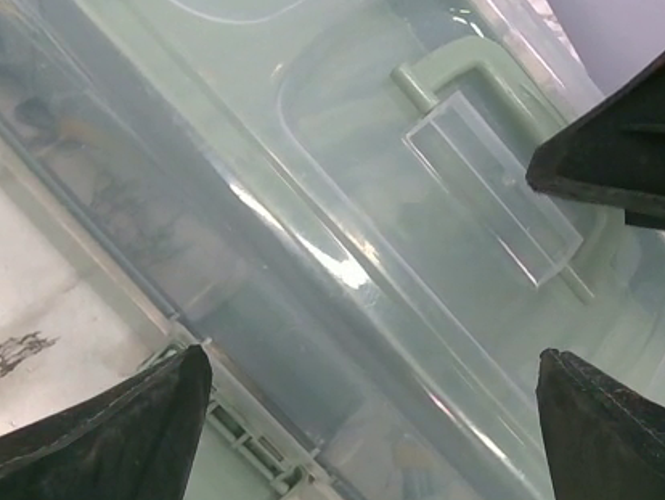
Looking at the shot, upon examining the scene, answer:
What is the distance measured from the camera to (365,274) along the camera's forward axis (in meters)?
0.21

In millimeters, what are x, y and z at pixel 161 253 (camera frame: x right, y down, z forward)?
(-66, 2, 254)

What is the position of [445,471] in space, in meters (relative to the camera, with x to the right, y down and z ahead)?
(0.042, 0.082, 0.225)

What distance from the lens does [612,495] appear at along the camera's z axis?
93 mm

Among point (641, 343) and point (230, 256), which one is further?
point (641, 343)

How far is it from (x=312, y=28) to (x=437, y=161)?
66 mm

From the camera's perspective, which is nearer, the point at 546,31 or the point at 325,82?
the point at 325,82

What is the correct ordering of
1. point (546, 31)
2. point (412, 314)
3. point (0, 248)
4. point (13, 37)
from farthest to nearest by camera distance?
point (0, 248) → point (546, 31) → point (13, 37) → point (412, 314)

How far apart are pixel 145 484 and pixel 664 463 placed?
0.09 metres

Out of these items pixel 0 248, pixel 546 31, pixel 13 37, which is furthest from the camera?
pixel 0 248

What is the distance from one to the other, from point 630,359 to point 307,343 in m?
0.14

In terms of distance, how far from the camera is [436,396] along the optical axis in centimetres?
20.9

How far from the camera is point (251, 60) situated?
21.9 cm

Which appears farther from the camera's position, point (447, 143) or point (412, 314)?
point (447, 143)

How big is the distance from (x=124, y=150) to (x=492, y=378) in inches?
5.97

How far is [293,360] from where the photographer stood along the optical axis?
0.24m

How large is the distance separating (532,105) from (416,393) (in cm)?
13.8

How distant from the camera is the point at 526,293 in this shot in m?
0.24

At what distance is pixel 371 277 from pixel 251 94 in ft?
0.24

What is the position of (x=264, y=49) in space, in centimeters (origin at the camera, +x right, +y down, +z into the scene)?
(-2.3, -6.8, 22.2)

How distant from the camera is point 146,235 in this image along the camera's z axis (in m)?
0.25

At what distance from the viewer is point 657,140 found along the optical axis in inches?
7.23

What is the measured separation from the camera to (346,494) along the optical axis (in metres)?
0.28
